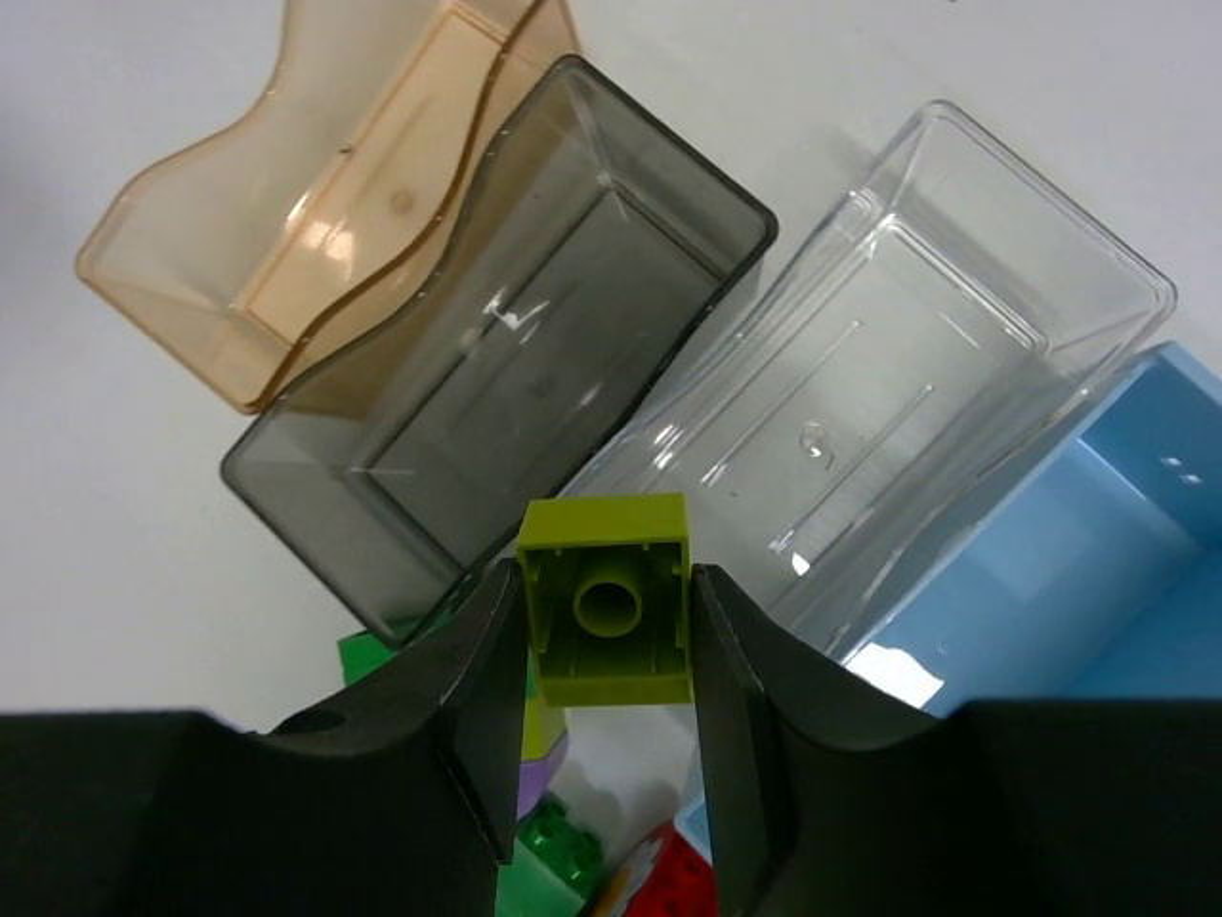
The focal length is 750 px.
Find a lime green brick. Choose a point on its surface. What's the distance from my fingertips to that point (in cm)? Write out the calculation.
Where the fingertips would meet: pixel (610, 577), depth ≈ 14.9 cm
Lime green brick: pixel (604, 562), depth ≈ 14.2 cm
Forward = object depth − fingertip depth = 14.2 − 14.9 = -0.7 cm
Right of the fingertips ≈ -0.1 cm
Down from the fingertips ≈ -0.4 cm
Total distance = √(forward² + right² + down²) = √((-0.7)² + (-0.1)² + (-0.4)²) = 0.8 cm
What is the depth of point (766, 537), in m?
0.257
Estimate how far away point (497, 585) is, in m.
0.125
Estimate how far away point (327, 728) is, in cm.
6.9
